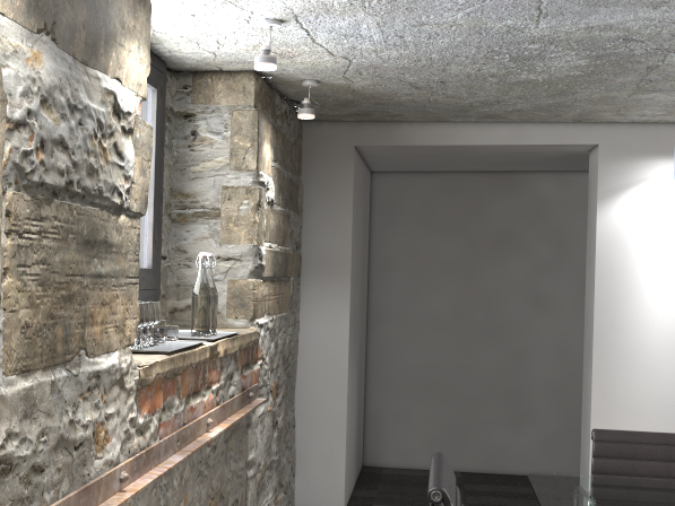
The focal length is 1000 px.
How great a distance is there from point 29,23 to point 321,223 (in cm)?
373

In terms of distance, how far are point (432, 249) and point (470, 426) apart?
122 cm

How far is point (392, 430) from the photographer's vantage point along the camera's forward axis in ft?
22.4

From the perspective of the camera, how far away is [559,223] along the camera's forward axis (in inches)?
265

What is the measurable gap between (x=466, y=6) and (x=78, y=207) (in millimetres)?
1565

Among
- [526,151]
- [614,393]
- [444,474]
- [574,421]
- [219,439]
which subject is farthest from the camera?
[574,421]

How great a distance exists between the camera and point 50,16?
1915mm

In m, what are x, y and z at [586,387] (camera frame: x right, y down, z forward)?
(1.36, 0.74, 5.55)

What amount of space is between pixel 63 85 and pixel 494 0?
61.6 inches

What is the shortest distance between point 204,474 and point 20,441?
1555mm

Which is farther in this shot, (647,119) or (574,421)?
(574,421)

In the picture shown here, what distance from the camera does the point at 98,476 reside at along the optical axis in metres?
2.21

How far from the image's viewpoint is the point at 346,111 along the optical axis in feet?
17.0

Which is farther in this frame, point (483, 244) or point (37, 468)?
point (483, 244)

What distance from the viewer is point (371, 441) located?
269 inches

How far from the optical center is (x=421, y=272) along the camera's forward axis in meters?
6.82

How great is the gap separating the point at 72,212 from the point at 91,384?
0.40 metres

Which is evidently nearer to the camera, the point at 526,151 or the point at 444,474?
the point at 444,474

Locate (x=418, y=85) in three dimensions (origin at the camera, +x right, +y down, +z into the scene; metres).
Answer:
(0.36, -0.74, 4.45)

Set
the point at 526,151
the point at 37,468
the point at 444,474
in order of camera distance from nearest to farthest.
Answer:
the point at 37,468 < the point at 444,474 < the point at 526,151

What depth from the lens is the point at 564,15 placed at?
3.23 metres

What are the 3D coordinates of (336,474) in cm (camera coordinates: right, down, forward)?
(-1, 122, 548)

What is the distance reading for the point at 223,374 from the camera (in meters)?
3.50
